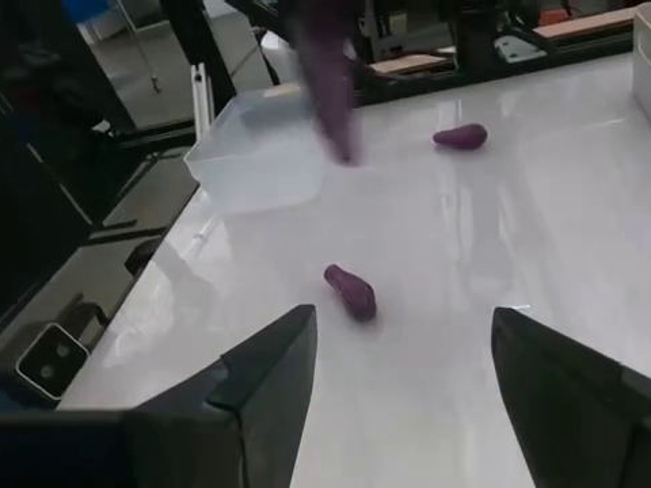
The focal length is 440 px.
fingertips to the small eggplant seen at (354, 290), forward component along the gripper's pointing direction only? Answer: Around 0.174 metres.
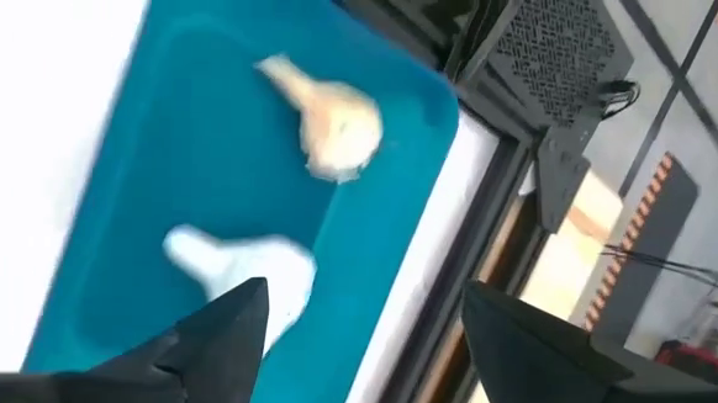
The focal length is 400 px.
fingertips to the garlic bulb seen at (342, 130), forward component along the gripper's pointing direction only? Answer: Around 0.085 metres.
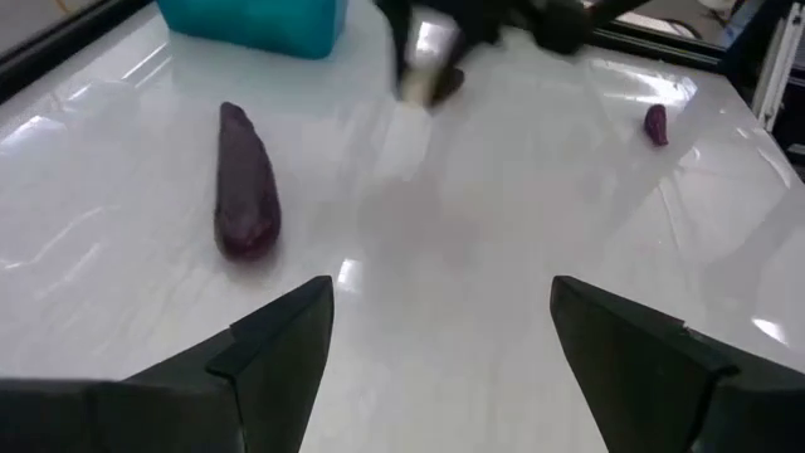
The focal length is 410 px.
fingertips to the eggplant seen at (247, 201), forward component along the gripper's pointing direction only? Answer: Around 0.146 metres.
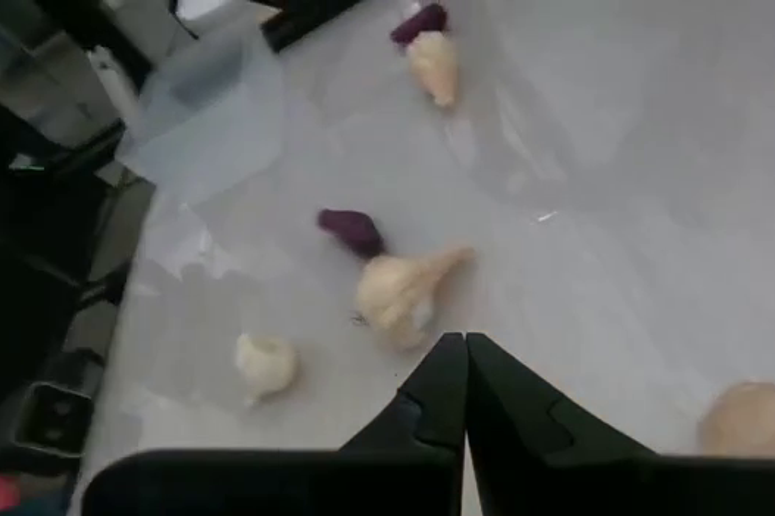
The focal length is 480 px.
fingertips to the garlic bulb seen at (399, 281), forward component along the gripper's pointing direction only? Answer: Around 0.109 metres.
